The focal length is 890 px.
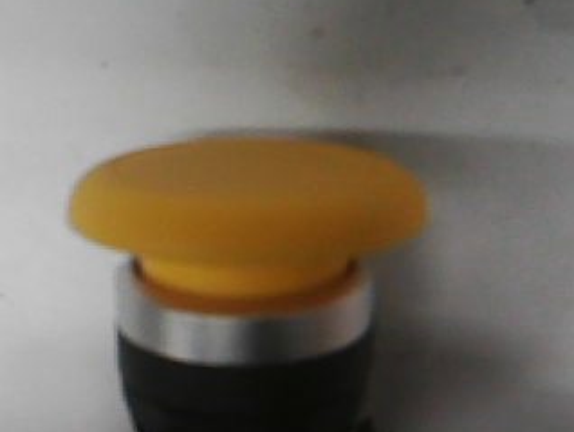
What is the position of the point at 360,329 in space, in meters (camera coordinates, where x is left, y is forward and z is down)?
(-0.008, 0.093, 0.012)

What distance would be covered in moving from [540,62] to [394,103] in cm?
1.9

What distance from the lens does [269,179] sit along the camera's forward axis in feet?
0.315

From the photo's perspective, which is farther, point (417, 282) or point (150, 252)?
point (417, 282)

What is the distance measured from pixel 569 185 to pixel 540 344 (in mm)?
23

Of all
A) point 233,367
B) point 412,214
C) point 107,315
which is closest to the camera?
point 233,367

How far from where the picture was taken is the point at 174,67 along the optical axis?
0.122 metres

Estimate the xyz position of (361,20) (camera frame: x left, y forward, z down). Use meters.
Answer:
(-0.010, 0.120, -0.025)

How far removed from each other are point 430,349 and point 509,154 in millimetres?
29

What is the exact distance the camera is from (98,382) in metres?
0.131

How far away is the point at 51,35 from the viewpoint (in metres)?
0.122

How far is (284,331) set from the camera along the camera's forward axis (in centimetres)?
8.8

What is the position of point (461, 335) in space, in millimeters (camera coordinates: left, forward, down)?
(-25, 128, 17)

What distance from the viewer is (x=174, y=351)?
0.089 m

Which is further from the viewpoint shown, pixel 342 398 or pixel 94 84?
pixel 94 84

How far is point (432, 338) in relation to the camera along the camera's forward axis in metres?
0.128

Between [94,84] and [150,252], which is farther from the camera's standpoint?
[94,84]

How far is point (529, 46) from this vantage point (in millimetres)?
120

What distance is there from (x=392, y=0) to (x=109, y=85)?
40 mm

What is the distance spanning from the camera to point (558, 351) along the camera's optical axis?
0.127 meters

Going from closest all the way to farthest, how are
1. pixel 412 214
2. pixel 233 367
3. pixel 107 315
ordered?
pixel 233 367, pixel 412 214, pixel 107 315

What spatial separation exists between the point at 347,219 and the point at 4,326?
0.065 metres
